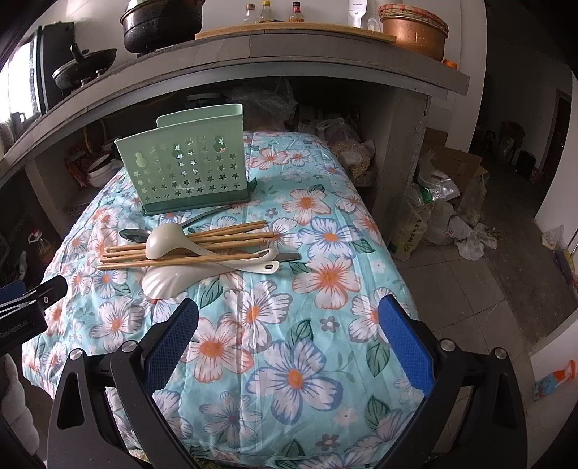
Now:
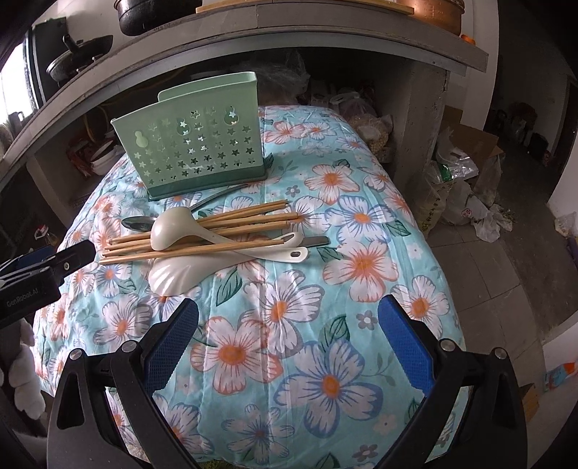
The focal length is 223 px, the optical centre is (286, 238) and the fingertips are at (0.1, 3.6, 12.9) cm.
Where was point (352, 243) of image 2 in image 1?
[320, 259]
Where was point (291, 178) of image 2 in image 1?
[271, 201]
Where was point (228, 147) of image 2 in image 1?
[216, 172]
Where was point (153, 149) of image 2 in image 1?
[150, 169]
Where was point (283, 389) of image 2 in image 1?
[254, 379]
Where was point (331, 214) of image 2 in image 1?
[303, 234]
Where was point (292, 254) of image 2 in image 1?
[266, 266]
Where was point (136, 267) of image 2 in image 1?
[131, 273]
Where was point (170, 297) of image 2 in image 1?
[160, 300]
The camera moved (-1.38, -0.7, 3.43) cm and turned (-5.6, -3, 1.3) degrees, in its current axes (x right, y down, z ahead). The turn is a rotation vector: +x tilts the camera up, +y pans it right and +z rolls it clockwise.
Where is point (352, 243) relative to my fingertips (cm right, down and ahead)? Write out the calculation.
In image 1: (320, 259)
Lens distortion: too large to triangulate
Depth by eye ≈ 21.5 cm
Right of the camera ≈ 6.6 cm
Down from the camera ≈ 0.5 cm
Offset = (right, down, depth) - fingertips = (6.6, 0.5, 21.5) - (0.1, 3.6, 12.9) = (6.5, -3.1, 8.6) cm
Is that point where the fingertips would close? no
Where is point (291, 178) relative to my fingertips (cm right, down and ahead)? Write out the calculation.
In image 1: (271, 201)
Lens distortion: small
With the camera's turn undone = (271, 201) rotated by (5.6, 3, -1.3) degrees = (281, 178)
Disparity in x = 281 - 291 = -10 px
Pixels from centre = 281 - 286 = -5 px
Depth = (focal length * move right - pixels from centre * move ahead) / disparity = (223 * (-1.38) - (-5) * 3.43) / (-10) = (-307.74 - (-17.15)) / (-10) = -290.59 / (-10) = 29.1 cm
Right of the camera ≈ 0.7 cm
Down from the camera ≈ -8.0 cm
Offset = (right, down, depth) - fingertips = (0.7, -8.0, 29.1) - (0.1, 3.6, 12.9) = (0.6, -11.6, 16.2) cm
Is that point where the fingertips would close? no
